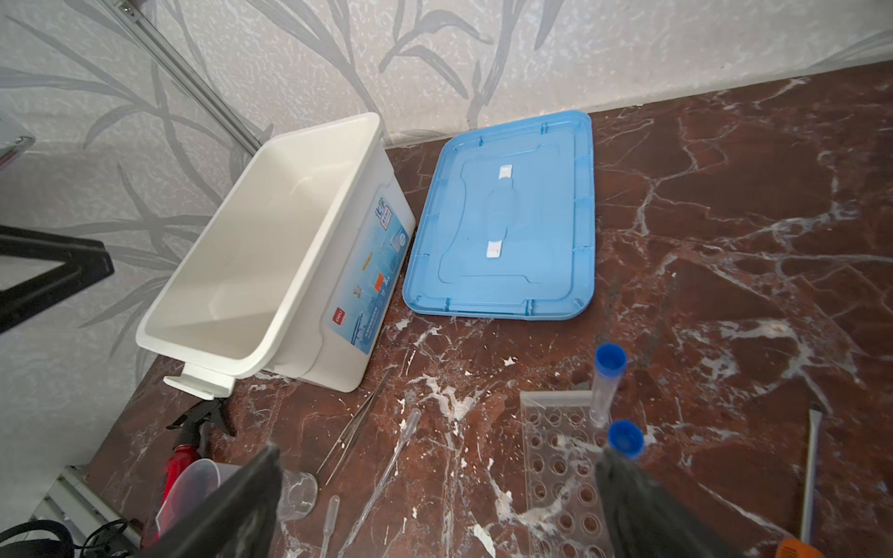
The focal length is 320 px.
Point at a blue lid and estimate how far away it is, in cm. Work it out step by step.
Location: (503, 249)
Opposite edges: (422, 214), (594, 215)
Apparent size = sqrt((594 - 422)^2 + (215 - 214)^2) = 172 px
Physical size ≈ 25.1 cm
Distance from the camera = focal length * physical size / apparent size = 320 * 25.1 / 172 = 46.7 cm
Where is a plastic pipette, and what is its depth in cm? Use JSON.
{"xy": [416, 413], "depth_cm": 36.4}
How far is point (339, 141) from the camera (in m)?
0.448
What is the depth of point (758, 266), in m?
0.311
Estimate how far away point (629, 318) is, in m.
0.333
